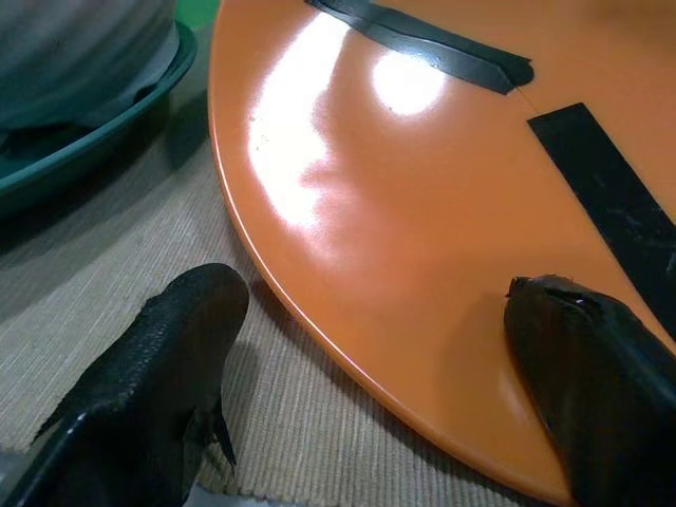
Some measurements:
If I drew a straight line from the beige mat @ 117,306 to the point at 81,162, how long would it be? Give it in centimetres. No need to be exact. Tell me briefly.
6 cm
Quick one: depth of the beige mat @ 117,306? Give it in centimetres. No need to be exact. Tell me briefly.
The beige mat @ 117,306 sits about 12 cm away.
What's the length of the vector from the point at 498,115 to the point at 556,375? Give it in centimetres. No need to be exact. Tell me briefly.
Looks like 9 cm.
distance from camera to the point at 465,311? Give it in centimetres. No need to be exact. Tell me briefly.
The camera is 11 cm from the point at 465,311.
Give me the range from the camera to the point at 251,250. Give it in centimetres. No need to be exact. Tell me briefly.
It's about 11 cm away.
